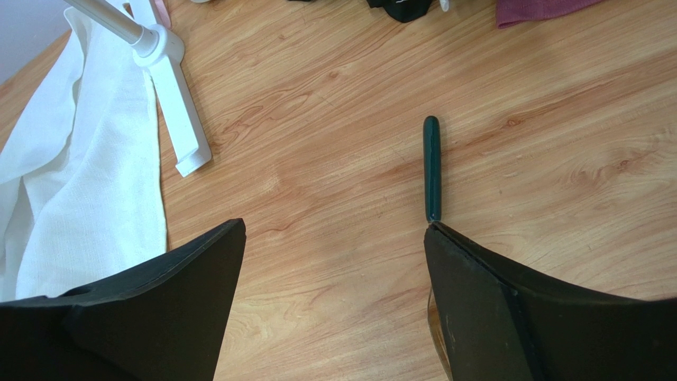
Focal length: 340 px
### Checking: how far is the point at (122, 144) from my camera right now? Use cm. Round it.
43 cm, roughly.

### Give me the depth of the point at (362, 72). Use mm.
Somewhere near 306 mm.

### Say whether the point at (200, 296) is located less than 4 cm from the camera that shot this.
No.

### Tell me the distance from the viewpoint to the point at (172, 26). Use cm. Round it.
44 cm.

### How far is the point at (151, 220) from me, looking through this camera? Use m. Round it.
Around 0.38 m.

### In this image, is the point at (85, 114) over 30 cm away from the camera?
Yes.

